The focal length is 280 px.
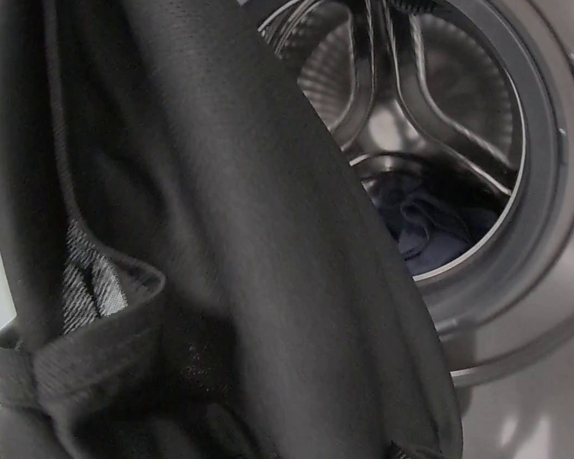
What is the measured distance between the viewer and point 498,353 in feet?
0.653

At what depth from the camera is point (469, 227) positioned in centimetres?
35.2

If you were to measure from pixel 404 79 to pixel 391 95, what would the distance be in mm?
31

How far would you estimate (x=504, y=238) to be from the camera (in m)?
0.210

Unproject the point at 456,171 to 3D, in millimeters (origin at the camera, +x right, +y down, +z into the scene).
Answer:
(263, -100, 424)

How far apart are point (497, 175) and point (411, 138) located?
0.144 meters

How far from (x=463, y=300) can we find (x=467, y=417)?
153 millimetres

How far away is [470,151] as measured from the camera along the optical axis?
402 millimetres

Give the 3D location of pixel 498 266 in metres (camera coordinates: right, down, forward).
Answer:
(0.152, 0.018, 0.180)

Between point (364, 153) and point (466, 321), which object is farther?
point (364, 153)

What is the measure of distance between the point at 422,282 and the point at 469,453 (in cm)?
23.1

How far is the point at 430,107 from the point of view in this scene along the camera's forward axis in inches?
15.67

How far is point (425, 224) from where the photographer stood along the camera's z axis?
1.186ft

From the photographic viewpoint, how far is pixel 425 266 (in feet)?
1.126

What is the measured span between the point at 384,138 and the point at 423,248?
0.626 feet

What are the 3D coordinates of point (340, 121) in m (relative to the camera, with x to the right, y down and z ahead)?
(0.089, -0.181, 0.478)

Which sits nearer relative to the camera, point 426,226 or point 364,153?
point 426,226

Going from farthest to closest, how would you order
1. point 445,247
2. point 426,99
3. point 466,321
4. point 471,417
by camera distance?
point 426,99 > point 445,247 > point 471,417 > point 466,321

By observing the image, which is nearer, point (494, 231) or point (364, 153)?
point (494, 231)

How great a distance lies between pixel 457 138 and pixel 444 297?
0.285 meters

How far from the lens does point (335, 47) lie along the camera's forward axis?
1.460ft

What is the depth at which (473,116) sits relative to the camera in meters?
0.385

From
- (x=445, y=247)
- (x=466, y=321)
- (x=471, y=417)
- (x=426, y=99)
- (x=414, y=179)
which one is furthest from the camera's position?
(x=414, y=179)
